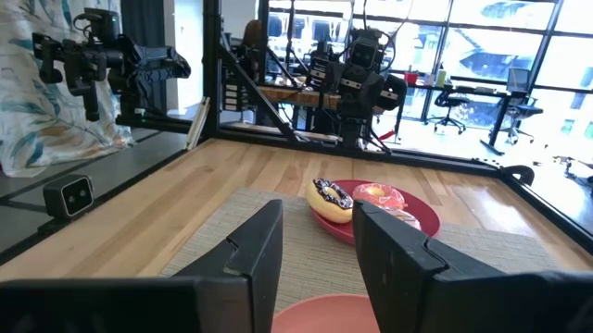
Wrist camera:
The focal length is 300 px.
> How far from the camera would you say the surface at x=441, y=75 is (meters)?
Depth: 3.518 m.
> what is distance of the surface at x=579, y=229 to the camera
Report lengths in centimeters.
Looks like 47.2 cm.
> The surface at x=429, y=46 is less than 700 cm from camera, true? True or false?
true
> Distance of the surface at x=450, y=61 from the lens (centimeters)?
Approximately 360.7 cm.
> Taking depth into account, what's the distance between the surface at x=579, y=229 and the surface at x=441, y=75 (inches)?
About 137.9 in.
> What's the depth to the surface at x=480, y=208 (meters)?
0.549 m from the camera.
